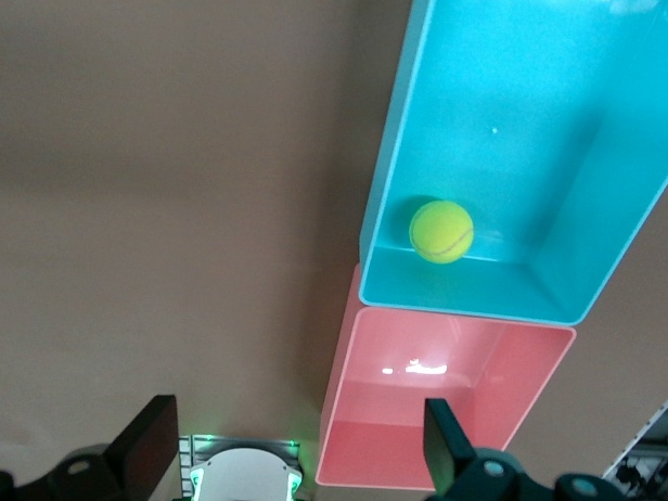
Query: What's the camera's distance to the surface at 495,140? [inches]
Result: 17.1 in
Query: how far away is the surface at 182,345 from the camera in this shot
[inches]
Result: 21.9 in
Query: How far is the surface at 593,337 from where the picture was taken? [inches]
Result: 23.0 in
